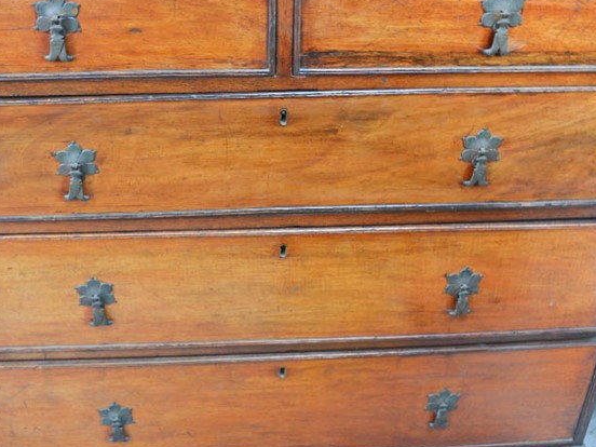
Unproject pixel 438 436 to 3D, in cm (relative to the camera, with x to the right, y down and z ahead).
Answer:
(30, 45, 153)

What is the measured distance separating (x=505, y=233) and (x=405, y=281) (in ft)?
0.64

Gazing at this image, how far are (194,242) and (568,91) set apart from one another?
0.66 metres

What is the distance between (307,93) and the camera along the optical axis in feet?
3.61

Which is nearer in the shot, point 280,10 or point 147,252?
point 280,10

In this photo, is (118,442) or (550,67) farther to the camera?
(118,442)

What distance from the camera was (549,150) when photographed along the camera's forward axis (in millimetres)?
1210

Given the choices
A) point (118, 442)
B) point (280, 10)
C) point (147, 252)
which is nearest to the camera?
point (280, 10)

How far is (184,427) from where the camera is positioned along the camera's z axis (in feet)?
4.71

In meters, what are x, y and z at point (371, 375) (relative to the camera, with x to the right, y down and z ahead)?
(0.15, 0.30, 1.42)

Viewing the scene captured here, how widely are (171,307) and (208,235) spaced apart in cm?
17

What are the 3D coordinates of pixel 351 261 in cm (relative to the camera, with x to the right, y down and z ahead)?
(9, 7, 127)

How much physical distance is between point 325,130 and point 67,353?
2.13ft

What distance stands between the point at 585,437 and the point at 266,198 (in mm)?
1197

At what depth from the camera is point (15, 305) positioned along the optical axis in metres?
1.24

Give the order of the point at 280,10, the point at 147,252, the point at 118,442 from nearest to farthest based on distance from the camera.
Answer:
the point at 280,10
the point at 147,252
the point at 118,442

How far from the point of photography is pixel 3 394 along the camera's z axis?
1.34 m

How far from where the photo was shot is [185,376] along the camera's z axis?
137 centimetres

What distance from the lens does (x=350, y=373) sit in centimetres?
141

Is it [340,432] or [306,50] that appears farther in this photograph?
[340,432]

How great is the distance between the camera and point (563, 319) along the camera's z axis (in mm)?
1393

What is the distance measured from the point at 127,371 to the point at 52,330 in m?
0.17

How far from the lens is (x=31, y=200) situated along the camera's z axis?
1139 mm
